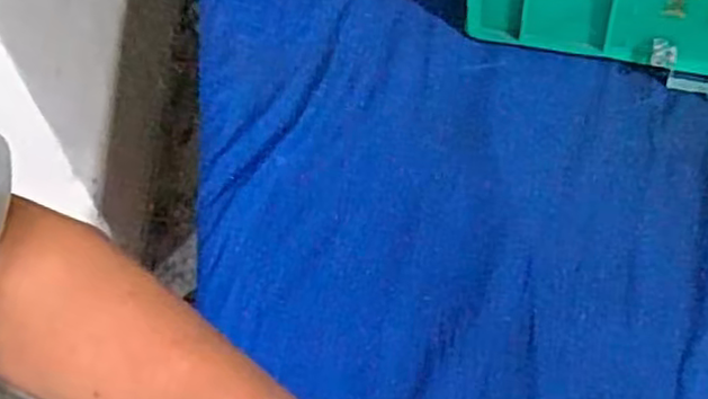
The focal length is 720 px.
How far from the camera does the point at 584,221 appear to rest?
0.487 metres

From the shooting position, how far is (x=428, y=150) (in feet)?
1.737

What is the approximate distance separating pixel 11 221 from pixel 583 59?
42.1cm

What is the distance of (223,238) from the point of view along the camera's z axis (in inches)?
19.01

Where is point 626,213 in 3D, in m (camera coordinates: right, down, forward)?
(0.189, 0.009, 0.485)

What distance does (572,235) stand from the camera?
482 millimetres

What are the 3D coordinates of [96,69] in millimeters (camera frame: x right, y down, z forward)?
(-460, -236, 1333)

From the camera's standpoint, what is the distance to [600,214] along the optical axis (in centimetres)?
48.8

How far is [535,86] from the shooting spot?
552mm

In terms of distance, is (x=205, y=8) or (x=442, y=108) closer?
(x=442, y=108)

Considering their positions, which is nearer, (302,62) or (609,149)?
(609,149)

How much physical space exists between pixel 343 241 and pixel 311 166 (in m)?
0.067

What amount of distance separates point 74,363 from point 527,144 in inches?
13.10

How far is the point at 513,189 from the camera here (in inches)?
19.93

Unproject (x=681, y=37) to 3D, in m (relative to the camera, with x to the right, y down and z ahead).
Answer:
(0.255, -0.125, 0.538)

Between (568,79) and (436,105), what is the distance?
107 mm

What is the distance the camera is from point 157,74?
1.553 meters

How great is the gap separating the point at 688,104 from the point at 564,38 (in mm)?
109

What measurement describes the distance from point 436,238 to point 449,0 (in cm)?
23.7

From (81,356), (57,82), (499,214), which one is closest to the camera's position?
(81,356)

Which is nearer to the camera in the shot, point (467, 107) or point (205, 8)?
point (467, 107)

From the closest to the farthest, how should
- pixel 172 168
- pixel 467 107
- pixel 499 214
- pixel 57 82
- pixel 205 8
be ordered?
pixel 499 214, pixel 467 107, pixel 205 8, pixel 57 82, pixel 172 168

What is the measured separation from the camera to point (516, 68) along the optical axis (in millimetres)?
566
